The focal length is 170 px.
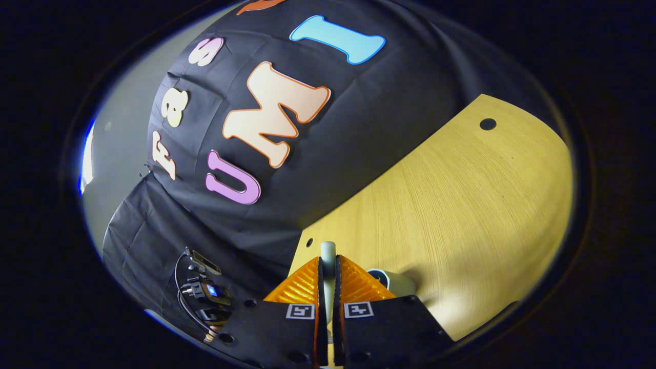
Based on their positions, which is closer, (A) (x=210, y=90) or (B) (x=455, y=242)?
(B) (x=455, y=242)

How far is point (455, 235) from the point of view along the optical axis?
21.1cm

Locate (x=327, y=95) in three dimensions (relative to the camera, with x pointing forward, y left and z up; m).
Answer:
(0.410, 0.003, 0.311)

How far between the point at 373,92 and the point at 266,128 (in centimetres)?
36.6

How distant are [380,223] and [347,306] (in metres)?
0.38

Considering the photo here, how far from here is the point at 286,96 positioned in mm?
423

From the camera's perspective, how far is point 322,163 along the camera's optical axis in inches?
22.11

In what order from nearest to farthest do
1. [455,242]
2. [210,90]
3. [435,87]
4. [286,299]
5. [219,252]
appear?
1. [286,299]
2. [455,242]
3. [435,87]
4. [210,90]
5. [219,252]

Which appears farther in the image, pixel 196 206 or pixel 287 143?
pixel 196 206

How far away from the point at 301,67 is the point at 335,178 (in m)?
0.45

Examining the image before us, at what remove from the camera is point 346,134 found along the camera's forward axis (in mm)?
480

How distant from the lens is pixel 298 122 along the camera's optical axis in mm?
478

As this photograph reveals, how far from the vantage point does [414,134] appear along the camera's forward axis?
0.43 meters

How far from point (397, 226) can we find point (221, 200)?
2.590 ft

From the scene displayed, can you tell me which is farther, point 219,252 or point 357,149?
point 219,252

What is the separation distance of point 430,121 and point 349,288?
0.53 meters

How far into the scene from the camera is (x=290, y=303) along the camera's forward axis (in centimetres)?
6.2

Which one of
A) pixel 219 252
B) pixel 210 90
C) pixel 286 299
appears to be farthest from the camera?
pixel 219 252

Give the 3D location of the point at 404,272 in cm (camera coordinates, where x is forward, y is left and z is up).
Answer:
(26.1, -14.9, -18.6)

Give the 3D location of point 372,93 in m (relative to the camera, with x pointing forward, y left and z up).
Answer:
(0.379, -0.124, 0.306)

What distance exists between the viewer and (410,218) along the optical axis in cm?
33.5

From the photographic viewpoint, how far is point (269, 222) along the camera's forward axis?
77.9cm

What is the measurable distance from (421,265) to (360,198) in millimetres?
379
